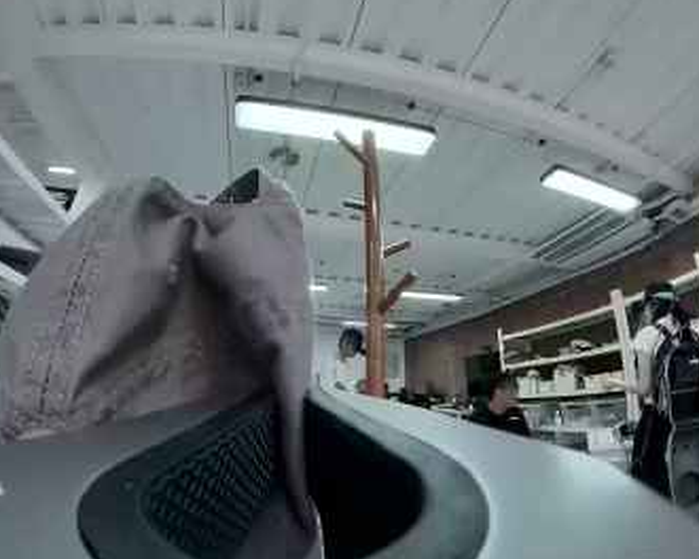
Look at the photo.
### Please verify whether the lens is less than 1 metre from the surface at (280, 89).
no

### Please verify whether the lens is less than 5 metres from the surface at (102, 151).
yes

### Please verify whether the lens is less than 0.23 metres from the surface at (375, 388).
no

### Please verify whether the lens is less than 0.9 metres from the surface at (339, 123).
no

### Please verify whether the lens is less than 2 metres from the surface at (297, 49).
yes

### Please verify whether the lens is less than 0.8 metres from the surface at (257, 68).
no

